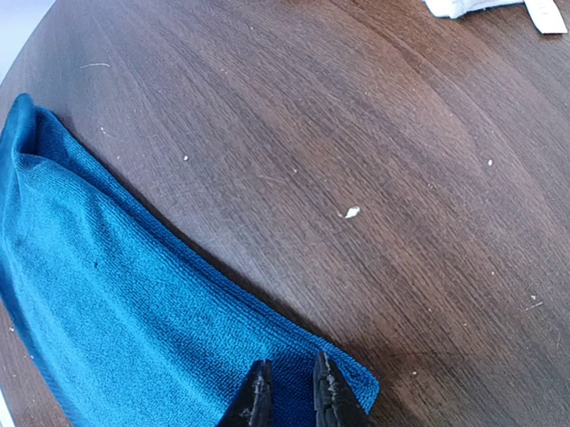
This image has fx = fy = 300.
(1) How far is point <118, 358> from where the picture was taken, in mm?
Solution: 118 mm.
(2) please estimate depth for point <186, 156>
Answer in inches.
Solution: 5 in.
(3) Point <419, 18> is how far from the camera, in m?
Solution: 0.11 m.
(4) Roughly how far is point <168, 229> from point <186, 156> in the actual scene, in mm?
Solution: 34 mm.
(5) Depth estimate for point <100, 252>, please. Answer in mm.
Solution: 126 mm.
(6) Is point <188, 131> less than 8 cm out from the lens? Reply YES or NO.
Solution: NO.
